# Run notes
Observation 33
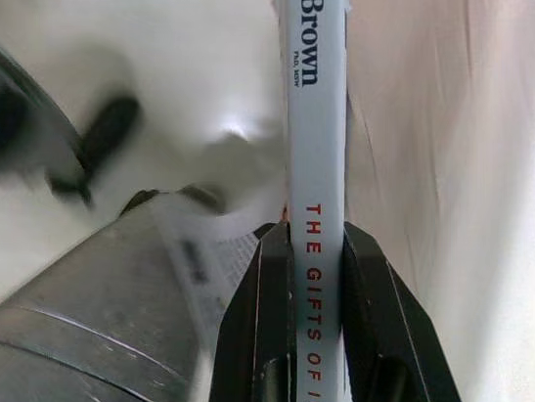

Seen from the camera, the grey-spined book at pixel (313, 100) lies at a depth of 8.0 cm.
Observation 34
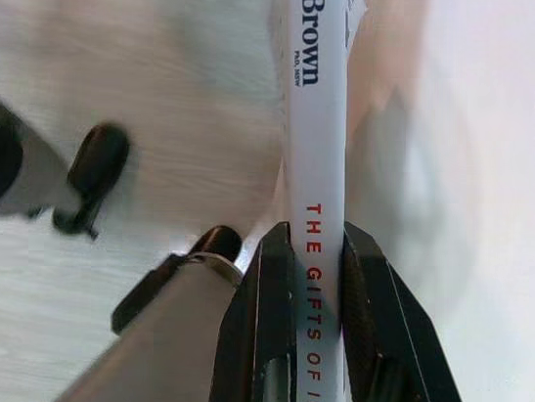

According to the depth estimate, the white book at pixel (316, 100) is 8.0 cm from the camera.
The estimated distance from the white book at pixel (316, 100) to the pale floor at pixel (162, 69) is 61.9 cm.
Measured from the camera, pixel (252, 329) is 7.0 cm away.
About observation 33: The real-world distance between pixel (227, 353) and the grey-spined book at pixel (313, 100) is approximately 5.0 cm.
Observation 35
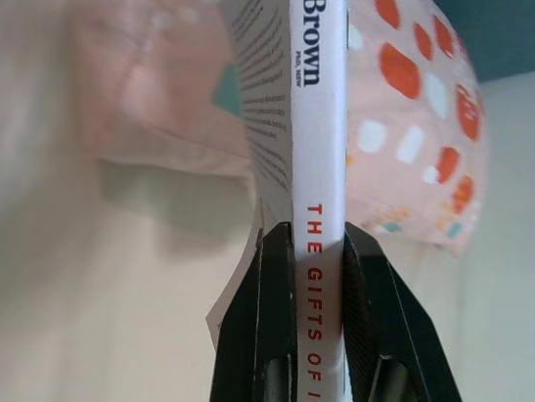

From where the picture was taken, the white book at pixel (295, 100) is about 8.4 cm away.
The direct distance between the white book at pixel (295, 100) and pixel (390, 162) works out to 32.6 cm.
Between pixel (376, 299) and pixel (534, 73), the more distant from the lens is pixel (534, 73).
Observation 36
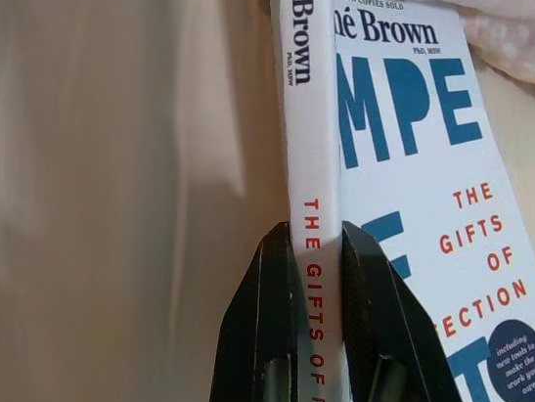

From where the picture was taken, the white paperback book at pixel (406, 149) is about 14.8 cm away.
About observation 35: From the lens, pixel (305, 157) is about 8.6 cm away.
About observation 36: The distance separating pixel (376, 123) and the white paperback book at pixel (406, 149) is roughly 1.8 cm.
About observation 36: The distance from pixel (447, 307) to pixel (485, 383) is 3.3 cm.
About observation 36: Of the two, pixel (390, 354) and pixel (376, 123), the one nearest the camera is pixel (390, 354).
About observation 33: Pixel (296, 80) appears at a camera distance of 7.9 cm.
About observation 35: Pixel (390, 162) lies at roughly 38.8 cm from the camera.
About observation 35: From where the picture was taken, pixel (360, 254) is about 8.5 cm away.
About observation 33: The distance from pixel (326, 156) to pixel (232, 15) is 57.1 cm.
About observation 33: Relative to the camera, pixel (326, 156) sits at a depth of 8.2 cm.
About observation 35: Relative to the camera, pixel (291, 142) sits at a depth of 8.6 cm.
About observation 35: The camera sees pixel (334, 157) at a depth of 8.5 cm.
